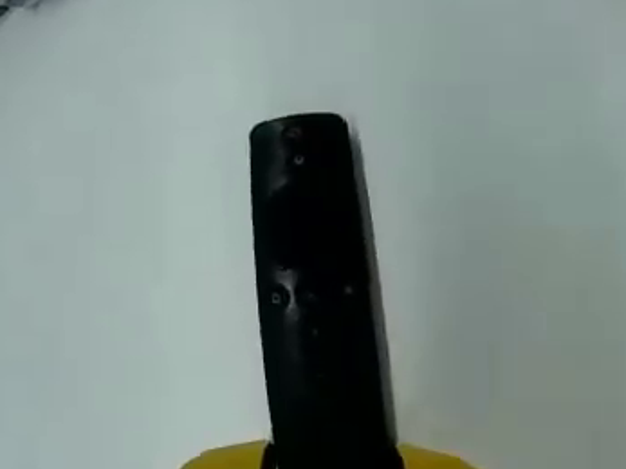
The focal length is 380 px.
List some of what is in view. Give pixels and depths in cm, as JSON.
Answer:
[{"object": "round white desk", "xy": [551, 156], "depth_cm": 13.6}, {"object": "slim black plastic remote control", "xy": [316, 325], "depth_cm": 11.3}]

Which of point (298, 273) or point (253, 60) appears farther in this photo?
point (253, 60)

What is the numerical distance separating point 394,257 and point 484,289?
0.117 ft

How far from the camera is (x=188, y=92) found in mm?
168

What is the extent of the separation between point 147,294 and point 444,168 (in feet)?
0.426

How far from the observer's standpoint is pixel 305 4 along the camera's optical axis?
0.173 metres

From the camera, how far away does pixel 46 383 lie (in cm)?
14.3

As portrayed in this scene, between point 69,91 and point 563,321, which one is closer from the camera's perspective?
point 563,321

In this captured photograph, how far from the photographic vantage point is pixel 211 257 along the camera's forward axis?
14.5cm

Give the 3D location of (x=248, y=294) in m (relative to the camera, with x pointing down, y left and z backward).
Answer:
(0.022, 0.024, -0.140)

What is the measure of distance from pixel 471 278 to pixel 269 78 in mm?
121

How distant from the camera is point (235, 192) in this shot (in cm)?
15.1

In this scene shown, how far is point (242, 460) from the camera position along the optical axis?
0.086m

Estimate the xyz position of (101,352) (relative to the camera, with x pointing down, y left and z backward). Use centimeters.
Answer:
(5.0, 9.3, -14.2)

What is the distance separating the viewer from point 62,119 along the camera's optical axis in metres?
0.180

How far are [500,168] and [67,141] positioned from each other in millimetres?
215

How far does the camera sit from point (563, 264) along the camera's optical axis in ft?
0.409
